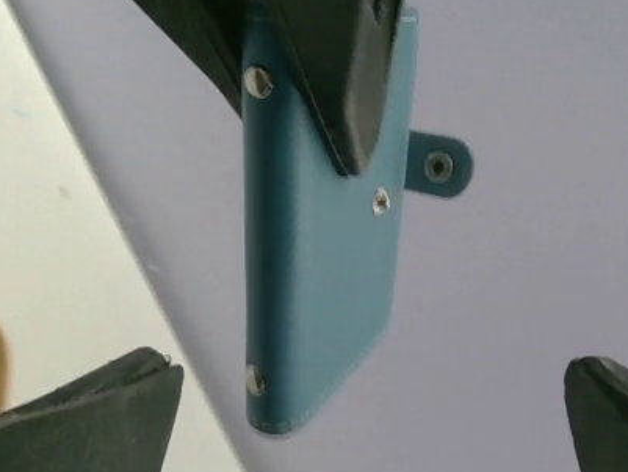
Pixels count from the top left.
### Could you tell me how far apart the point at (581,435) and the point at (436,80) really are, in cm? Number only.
61.9

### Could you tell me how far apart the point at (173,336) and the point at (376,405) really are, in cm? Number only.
27.3

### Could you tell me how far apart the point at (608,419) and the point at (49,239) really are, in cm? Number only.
62.0

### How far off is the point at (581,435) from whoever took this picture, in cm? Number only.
12.4

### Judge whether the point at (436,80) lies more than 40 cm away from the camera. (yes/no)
yes

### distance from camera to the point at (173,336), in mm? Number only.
841

